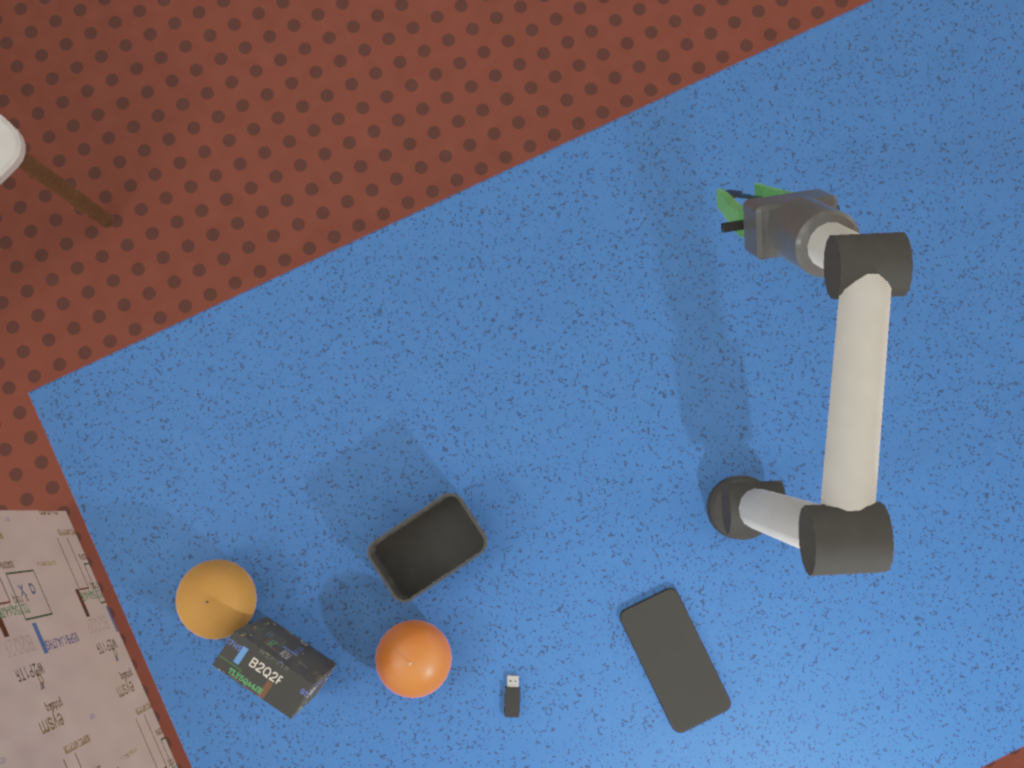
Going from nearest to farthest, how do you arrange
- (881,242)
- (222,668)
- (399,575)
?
1. (881,242)
2. (222,668)
3. (399,575)

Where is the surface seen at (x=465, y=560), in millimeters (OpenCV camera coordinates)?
(-50, 189, 1307)

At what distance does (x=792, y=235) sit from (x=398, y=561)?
0.554 meters

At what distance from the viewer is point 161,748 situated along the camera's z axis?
7.135 feet

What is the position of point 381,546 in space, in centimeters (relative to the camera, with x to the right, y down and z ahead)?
(-14.1, 17.6, 131.8)

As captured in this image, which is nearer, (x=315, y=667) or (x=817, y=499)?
(x=315, y=667)

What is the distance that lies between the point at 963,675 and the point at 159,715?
1477 millimetres

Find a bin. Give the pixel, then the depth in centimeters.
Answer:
[427, 547], 131.8 centimeters

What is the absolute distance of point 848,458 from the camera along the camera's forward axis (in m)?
0.906

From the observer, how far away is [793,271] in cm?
135.3

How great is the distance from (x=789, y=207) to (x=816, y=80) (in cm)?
36.8

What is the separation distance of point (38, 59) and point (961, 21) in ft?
5.677

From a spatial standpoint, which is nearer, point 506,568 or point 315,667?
point 315,667

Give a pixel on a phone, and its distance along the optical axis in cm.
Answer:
[675,660], 130.1 cm

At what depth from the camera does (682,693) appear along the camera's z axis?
129.7 centimetres

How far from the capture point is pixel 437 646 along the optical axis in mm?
1250

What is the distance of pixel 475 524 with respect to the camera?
1.263 meters

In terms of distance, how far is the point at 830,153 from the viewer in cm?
136.7

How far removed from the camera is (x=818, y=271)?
1.049 metres
